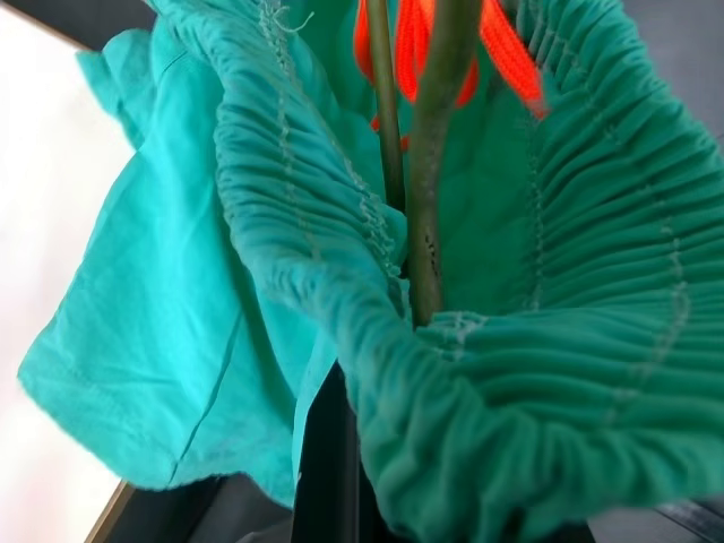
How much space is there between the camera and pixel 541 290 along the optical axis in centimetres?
9.7

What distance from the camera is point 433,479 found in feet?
0.207

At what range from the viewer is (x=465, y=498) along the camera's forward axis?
6.2cm

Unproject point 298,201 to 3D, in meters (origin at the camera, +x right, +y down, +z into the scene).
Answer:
(-0.010, -0.012, 0.078)

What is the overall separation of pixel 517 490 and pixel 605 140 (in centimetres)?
6.9

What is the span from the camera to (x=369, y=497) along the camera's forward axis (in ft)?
0.203

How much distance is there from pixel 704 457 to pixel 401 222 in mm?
61

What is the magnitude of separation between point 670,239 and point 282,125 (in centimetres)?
7.4

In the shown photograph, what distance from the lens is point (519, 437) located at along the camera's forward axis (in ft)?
0.221

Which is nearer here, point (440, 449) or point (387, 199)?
point (440, 449)

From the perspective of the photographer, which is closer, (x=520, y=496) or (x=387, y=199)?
(x=520, y=496)

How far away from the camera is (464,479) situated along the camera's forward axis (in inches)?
2.47

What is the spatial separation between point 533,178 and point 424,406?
0.063 metres

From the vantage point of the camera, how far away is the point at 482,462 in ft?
0.211

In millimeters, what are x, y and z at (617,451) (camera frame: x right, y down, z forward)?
(40, 28, 68)

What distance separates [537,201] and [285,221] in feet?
0.198

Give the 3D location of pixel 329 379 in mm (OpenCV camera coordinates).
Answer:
(-4, 17, 71)

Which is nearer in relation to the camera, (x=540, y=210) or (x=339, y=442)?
(x=339, y=442)

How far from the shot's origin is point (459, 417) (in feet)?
0.223

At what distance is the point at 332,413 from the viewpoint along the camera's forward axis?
6.8cm

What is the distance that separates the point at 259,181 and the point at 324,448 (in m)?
0.045
